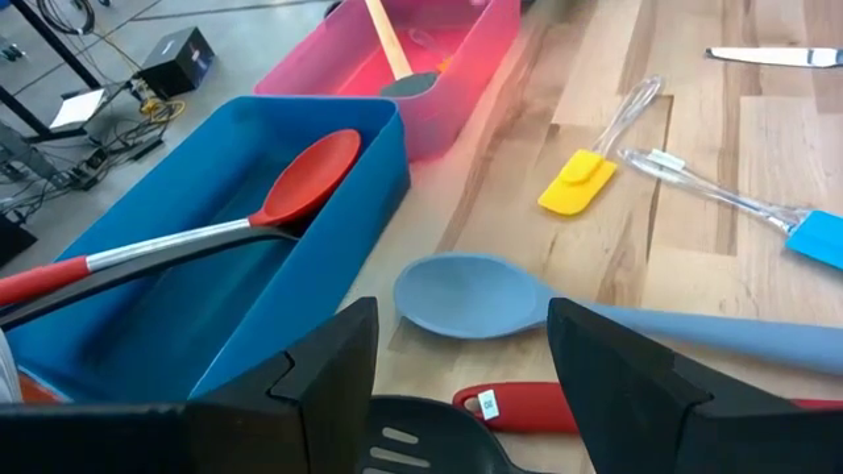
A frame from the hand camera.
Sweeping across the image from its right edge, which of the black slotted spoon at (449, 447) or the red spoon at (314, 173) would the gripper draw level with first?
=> The black slotted spoon.
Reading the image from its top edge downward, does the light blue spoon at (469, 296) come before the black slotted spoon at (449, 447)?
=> Yes.
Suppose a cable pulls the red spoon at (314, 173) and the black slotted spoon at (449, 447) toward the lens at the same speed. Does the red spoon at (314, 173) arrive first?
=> No.
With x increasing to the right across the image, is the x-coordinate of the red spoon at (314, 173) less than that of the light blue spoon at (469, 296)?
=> Yes.
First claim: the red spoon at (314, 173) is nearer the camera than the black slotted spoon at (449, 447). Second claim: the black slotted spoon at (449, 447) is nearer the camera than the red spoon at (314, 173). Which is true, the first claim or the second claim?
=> The second claim.
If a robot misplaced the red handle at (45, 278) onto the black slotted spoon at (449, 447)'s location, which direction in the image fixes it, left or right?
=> Left.
